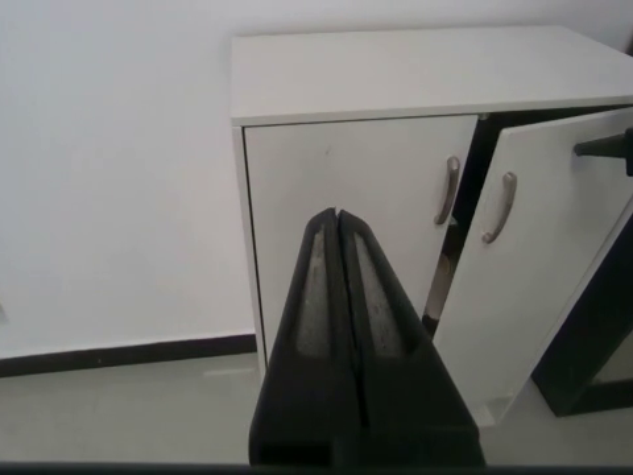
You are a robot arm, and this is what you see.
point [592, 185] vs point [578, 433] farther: Point [578, 433].
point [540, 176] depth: 22.9 inches.
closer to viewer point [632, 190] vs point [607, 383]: Point [632, 190].
